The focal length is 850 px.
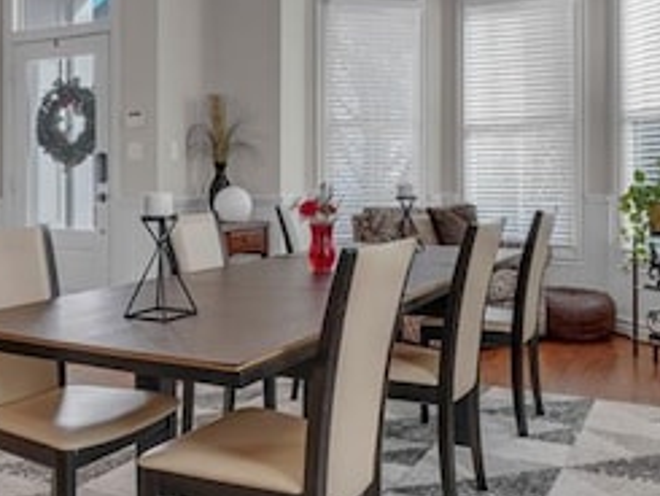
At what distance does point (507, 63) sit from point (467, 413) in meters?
3.66

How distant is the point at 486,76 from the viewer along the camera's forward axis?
6.19 meters

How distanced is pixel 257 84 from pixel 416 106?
1294 millimetres

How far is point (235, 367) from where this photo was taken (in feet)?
5.58

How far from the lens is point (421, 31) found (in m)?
6.22

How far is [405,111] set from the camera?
6275 mm

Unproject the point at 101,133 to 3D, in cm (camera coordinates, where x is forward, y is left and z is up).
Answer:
(550, 153, 77)

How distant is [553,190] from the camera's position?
19.9 ft

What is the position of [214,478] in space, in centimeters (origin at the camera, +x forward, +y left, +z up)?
(187, 26, -49)

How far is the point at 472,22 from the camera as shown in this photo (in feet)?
20.3

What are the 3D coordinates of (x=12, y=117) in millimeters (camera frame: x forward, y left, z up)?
(5803, 2262, 929)

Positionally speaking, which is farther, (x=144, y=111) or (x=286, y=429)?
(x=144, y=111)

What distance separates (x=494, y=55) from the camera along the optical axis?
6.15m

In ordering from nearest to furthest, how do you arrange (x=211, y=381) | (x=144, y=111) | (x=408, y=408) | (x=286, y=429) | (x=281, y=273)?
(x=211, y=381)
(x=286, y=429)
(x=281, y=273)
(x=408, y=408)
(x=144, y=111)

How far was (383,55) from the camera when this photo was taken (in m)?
6.16

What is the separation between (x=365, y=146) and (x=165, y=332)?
4.30 meters

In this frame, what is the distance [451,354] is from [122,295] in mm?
1019

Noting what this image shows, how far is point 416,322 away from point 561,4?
2640 mm

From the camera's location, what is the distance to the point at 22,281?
2.56 m

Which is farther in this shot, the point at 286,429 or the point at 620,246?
the point at 620,246

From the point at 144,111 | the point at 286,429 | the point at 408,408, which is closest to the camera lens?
the point at 286,429

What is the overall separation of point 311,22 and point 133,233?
6.46ft

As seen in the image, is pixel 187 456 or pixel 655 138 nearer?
pixel 187 456
